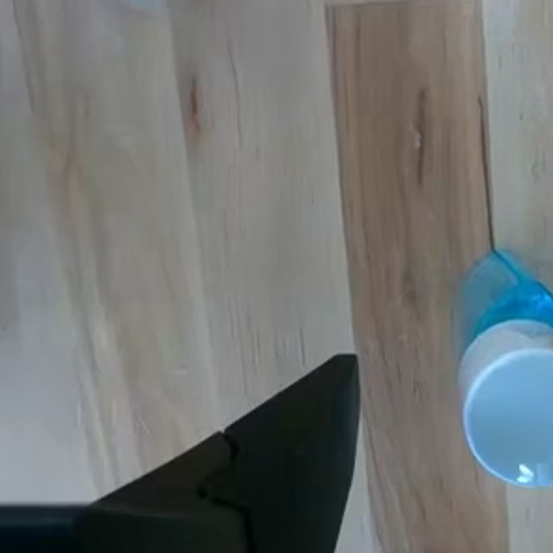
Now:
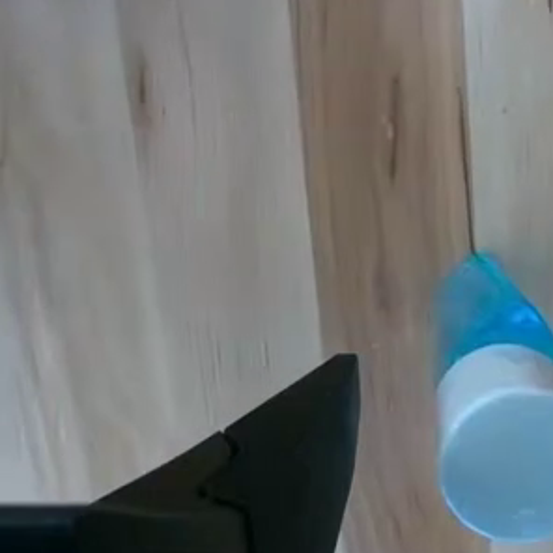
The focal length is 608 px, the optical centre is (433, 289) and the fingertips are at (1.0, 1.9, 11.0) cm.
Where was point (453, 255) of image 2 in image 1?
[474, 252]
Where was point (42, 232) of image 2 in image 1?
[101, 233]
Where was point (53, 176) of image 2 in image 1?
[112, 181]
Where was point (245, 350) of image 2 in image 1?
[283, 340]
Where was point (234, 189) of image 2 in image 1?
[275, 192]
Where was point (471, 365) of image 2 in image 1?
[490, 339]
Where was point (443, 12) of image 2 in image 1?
[465, 32]
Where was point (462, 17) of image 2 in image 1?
[482, 36]
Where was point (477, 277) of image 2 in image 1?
[495, 272]
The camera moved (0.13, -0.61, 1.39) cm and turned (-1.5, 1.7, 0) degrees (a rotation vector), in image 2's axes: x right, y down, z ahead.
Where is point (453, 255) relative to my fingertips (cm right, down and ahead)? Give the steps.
Match in image 1: (474, 252)
Lens distortion: small
With the camera's turn undone = (474, 252) rotated by (1.5, -1.7, 0) degrees = (456, 236)
Shift in y = 236 - 255 = -19 px
Pixels from centre = 236 - 289 = -53 px
Depth = (focal length * move down - pixels from centre * move ahead) / shift = (608 * (-0.61) - (-53) * 1.39) / (-19) = (-370.88 - (-73.67)) / (-19) = -297.21 / (-19) = 15.6 cm
Right of the camera = (x - centre x) * depth / focal length = (453 - 433) * 15.6 / 608 = 0.5 cm
Down from the camera = (y - centre y) * depth / focal length = (255 - 289) * 15.6 / 608 = -0.9 cm
From the fingertips = (right, down, depth) - fingertips = (0.5, -0.9, 15.6) - (1.0, 1.9, 11.0) = (-0.5, -2.8, 4.6) cm
Would the fingertips close on that exact spot? no
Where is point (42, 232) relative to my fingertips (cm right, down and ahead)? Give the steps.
Match in image 1: (101, 233)
Lens distortion: small
With the camera's turn undone = (101, 233) rotated by (1.5, -1.7, 0) degrees = (76, 216)
Shift in x = 76 - 42 = 34 px
Pixels from centre = 76 - 433 = -357 px
Depth = (focal length * move right - pixels from centre * move ahead) / shift = (608 * 0.13 - (-357) * 1.39) / 34 = (79.04 - (-496.23)) / 34 = 575.27 / 34 = 16.9 cm
Right of the camera = (x - centre x) * depth / focal length = (42 - 433) * 16.9 / 608 = -10.9 cm
Down from the camera = (y - centre y) * depth / focal length = (232 - 289) * 16.9 / 608 = -1.6 cm
From the fingertips = (right, down, depth) - fingertips = (-10.9, -1.6, 16.9) - (1.0, 1.9, 11.0) = (-11.9, -3.5, 5.9) cm
Would the fingertips close on that exact spot? no
